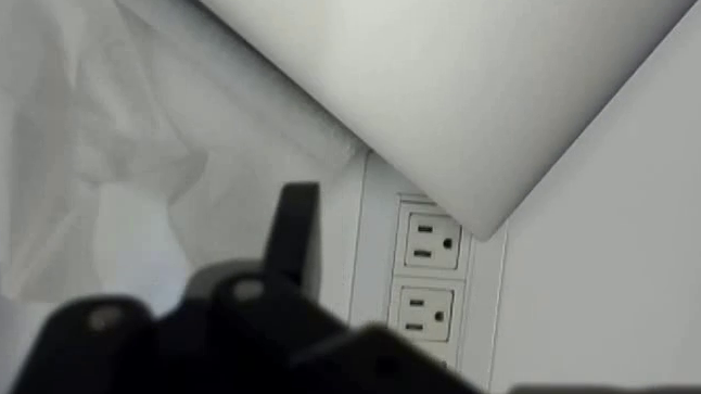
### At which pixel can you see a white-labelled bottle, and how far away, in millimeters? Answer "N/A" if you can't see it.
N/A

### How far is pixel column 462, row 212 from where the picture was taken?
368 mm

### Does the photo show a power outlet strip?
Yes

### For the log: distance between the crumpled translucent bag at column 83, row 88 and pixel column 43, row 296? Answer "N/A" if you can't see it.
89 mm

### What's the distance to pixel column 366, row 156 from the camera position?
386 mm

